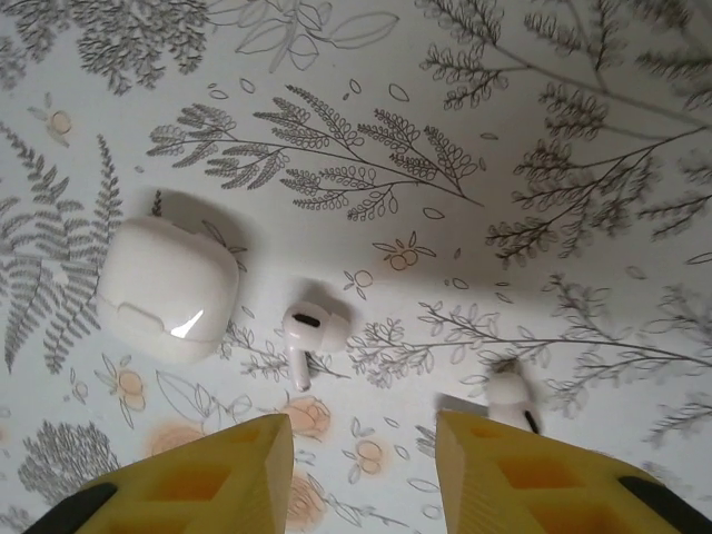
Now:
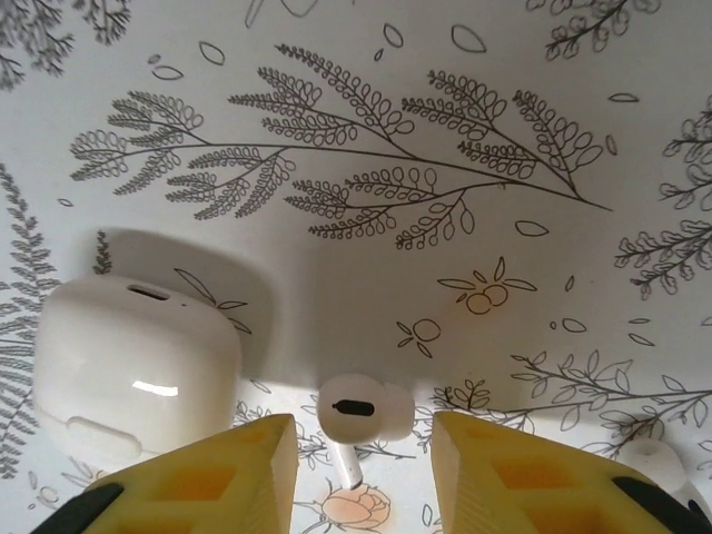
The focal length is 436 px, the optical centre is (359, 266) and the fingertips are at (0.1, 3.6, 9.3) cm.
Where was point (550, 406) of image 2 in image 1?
[444, 343]
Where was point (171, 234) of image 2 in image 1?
[204, 197]
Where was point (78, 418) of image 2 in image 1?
[126, 304]
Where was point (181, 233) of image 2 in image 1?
[210, 197]
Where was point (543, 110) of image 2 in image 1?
[441, 139]
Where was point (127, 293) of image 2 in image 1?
[172, 227]
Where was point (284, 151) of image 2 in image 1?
[283, 149]
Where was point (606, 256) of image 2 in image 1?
[480, 236]
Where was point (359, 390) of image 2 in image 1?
[313, 315]
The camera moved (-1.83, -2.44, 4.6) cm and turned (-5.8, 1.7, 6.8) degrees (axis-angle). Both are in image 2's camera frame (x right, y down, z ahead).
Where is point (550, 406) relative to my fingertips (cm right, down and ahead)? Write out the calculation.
Match in image 1: (444, 343)
Lens distortion: small
Corrected for the turn = (444, 343) rotated by (5.8, -1.7, -6.8) degrees = (436, 288)
Disparity in y = 288 - 406 = -118 px
Pixels from centre = 288 - 266 = 22 px
Depth = (focal length × move down - pixels from centre × move ahead) / disparity = (436 × (-2.44) - 22 × 4.6) / (-118) = (-1063.84 - 101.2) / (-118) = -1165.04 / (-118) = 9.9 cm
Right of the camera = (x - centre x) × depth / focal length = (550 - 359) × 9.9 / 436 = 4.3 cm
Down from the camera = (y - centre y) × depth / focal length = (406 - 266) × 9.9 / 436 = 3.2 cm
Offset = (right, down, depth) - fingertips = (4.3, 3.2, 9.9) - (0.1, 3.6, 9.3) = (4.2, -0.4, 0.6) cm
Between the fingers? maybe
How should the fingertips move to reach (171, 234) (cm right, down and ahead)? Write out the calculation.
Match in image 1: (204, 197)
Lens distortion: small
Corrected for the turn = (204, 197) rotated by (5.8, -1.7, -6.8) degrees = (176, 170)
Disparity in y = 170 - 234 = -64 px
Pixels from centre = 170 - 266 = -96 px
Depth = (focal length × move down - pixels from centre × move ahead) / disparity = (436 × (-2.44) - (-96) × 4.6) / (-64) = (-1063.84 - (-441.6)) / (-64) = -622.24 / (-64) = 9.7 cm
Right of the camera = (x - centre x) × depth / focal length = (171 - 359) × 9.7 / 436 = -4.2 cm
Down from the camera = (y - centre y) × depth / focal length = (234 - 266) × 9.7 / 436 = -0.7 cm
Offset = (right, down, depth) - fingertips = (-4.2, -0.7, 9.7) - (0.1, 3.6, 9.3) = (-4.3, -4.3, 0.4) cm
Between the fingers? no
